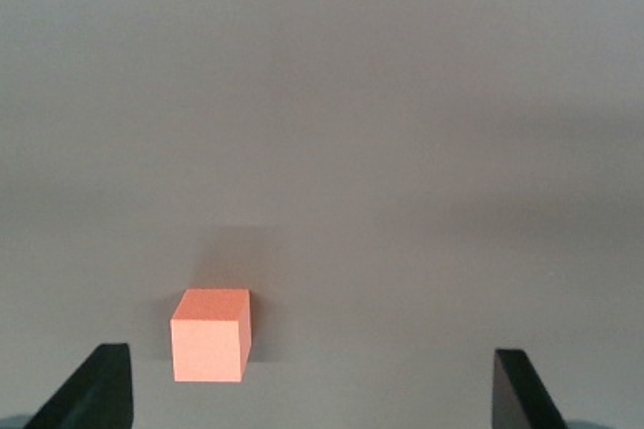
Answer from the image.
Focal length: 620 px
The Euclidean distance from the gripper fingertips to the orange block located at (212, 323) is 41 centimeters.
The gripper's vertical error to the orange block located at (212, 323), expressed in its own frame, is 15 centimeters down.
